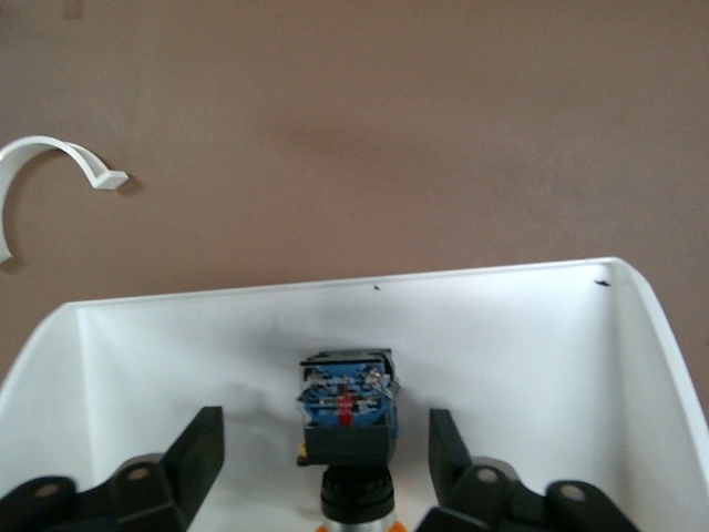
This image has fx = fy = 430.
### How much distance separates the camera from the spot at (32, 24)? Roughly is fine.
18 inches.

### Say how far the spot at (71, 167) is from the spot at (637, 294). Roughly is fine.
21 inches.

### What's the difference between how far the spot at (3, 241) is and how far the spot at (637, 294) is from the camera? Roughly is fine.
13 inches.

### Let me know how far beyond the spot at (464, 136) the spot at (71, 167) sits along the viewing direction. Roughly is fine.
3 inches.

### is the camera less than 7 inches away from the spot at (546, 493)
Reply YES or NO.
YES.

